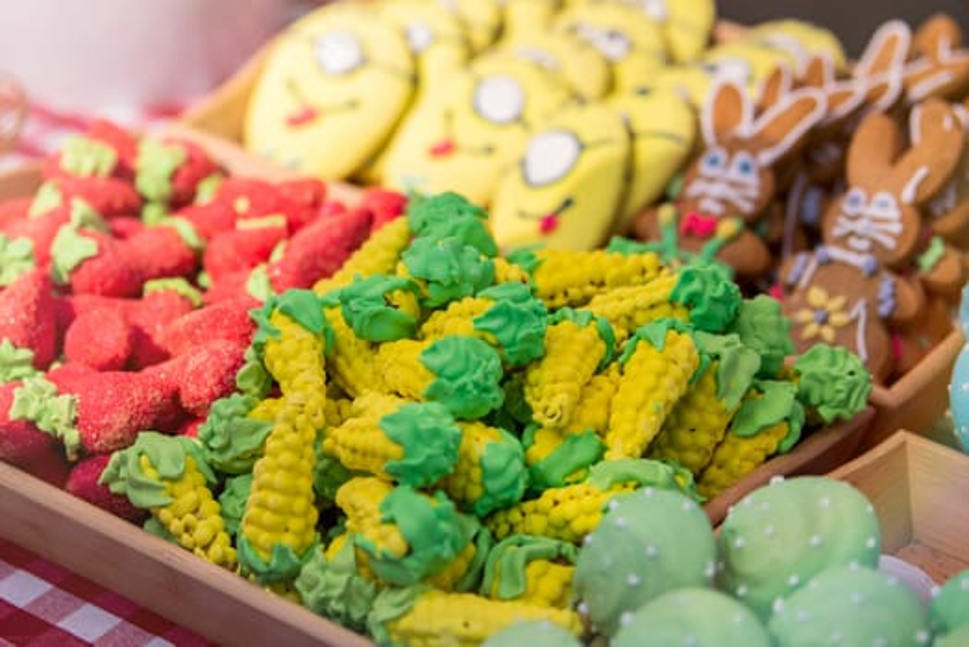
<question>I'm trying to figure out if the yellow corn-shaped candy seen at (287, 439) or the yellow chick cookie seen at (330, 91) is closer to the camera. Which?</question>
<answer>The yellow corn-shaped candy is the nearer one.</answer>
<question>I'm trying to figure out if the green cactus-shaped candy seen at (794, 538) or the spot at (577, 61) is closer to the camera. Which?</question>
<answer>The green cactus-shaped candy seen at (794, 538) is the nearer one.</answer>
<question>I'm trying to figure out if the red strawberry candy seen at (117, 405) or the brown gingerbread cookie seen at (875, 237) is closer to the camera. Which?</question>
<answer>The red strawberry candy is the nearer one.</answer>
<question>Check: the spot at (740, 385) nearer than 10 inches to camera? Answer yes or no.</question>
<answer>no</answer>
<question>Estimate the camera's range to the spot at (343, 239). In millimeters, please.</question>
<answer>602 millimeters, roughly.</answer>
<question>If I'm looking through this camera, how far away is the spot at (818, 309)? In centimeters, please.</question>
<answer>63.1 centimeters.</answer>
